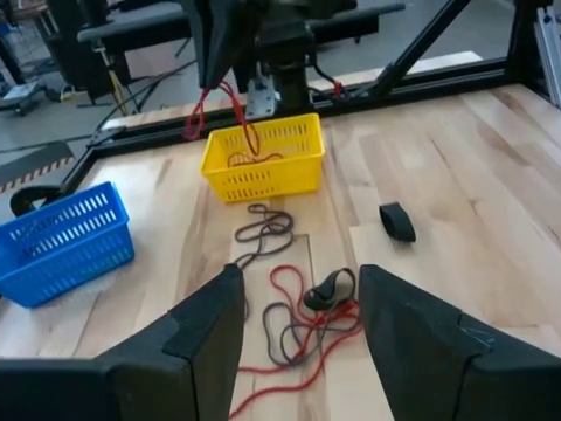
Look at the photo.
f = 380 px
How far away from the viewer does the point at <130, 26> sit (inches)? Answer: 35.6 in
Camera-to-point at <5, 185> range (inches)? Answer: 101.7 in
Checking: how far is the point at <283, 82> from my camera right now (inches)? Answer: 23.8 in
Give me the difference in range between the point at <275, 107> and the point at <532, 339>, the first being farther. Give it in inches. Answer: 14.3 in
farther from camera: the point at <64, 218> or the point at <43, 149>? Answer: The point at <43, 149>
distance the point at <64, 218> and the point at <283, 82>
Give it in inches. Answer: 14.8 in
